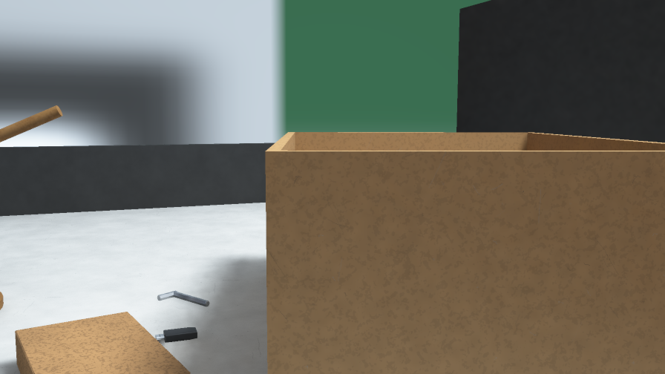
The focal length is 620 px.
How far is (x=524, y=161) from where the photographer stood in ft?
1.176

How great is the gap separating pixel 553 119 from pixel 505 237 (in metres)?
0.932

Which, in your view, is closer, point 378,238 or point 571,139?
point 378,238

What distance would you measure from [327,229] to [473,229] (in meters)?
0.086

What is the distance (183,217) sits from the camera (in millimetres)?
1145

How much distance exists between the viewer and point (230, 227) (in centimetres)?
104.9

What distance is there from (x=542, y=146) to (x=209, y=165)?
2.536 feet

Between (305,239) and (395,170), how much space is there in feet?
0.217

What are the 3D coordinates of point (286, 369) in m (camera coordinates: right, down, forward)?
(-0.027, 0.109, 0.368)

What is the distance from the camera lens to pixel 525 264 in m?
0.366

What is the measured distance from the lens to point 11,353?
0.494m

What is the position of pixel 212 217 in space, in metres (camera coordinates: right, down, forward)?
(-0.225, 0.056, 1.155)

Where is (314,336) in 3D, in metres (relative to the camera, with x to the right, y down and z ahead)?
(-0.011, 0.089, 0.366)

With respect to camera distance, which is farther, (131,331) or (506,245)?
(131,331)

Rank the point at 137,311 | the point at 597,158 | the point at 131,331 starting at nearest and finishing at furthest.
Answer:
1. the point at 597,158
2. the point at 131,331
3. the point at 137,311

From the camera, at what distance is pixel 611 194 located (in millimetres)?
363

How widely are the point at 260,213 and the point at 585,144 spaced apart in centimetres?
72.3

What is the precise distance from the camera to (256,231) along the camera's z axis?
1.010 metres

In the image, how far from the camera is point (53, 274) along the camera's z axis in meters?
0.739

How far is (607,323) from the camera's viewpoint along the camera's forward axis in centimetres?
37.2

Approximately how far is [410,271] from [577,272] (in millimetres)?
100

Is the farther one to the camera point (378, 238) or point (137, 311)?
point (137, 311)

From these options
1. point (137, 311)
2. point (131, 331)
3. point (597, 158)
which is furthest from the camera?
point (137, 311)
